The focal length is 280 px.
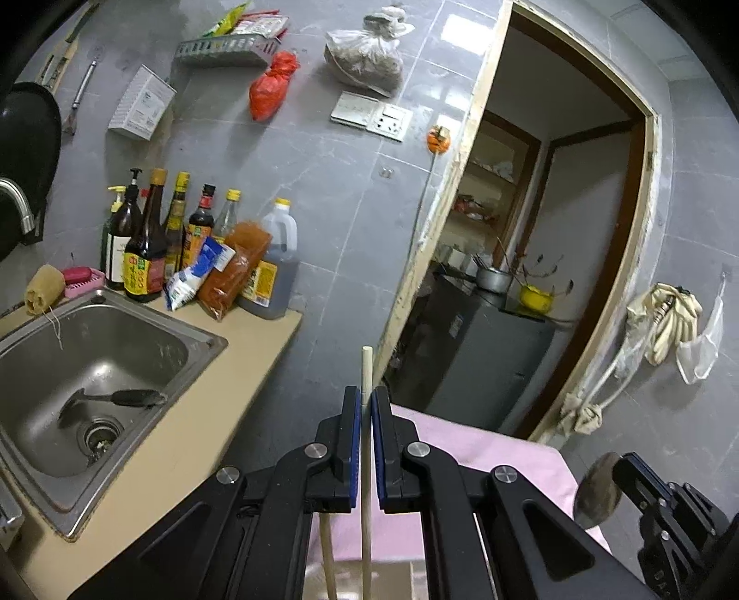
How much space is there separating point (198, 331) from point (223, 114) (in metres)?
0.532

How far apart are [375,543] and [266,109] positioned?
2.442ft

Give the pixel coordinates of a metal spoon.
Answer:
(596, 492)

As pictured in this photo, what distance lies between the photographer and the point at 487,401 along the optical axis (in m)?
1.228

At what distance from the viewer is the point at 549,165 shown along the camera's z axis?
1.406 m

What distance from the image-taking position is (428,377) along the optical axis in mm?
1306

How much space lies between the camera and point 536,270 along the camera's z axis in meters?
1.443

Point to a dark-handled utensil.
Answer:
(116, 399)

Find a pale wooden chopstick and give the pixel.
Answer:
(365,369)

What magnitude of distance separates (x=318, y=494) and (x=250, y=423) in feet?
2.831

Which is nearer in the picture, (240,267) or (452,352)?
(240,267)

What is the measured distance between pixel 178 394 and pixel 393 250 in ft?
1.691

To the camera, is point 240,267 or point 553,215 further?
point 553,215

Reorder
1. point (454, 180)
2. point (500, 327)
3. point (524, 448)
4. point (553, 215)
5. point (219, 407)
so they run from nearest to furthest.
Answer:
point (219, 407)
point (524, 448)
point (454, 180)
point (500, 327)
point (553, 215)

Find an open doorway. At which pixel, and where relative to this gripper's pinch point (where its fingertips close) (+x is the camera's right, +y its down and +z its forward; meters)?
(531, 277), offset (1.001, -0.302, 1.354)

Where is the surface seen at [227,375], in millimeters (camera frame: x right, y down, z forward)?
(-200, 79, 376)

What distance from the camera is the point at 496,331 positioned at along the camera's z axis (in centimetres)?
108.1

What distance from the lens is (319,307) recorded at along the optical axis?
67.4cm

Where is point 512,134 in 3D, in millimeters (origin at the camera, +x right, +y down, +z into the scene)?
(1038, -1325, 1479)

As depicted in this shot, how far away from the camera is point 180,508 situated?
0.156 ft

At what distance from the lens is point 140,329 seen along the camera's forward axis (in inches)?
15.68

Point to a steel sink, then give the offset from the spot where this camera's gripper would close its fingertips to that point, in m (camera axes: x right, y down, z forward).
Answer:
(194, 344), offset (-0.278, 0.002, 0.275)
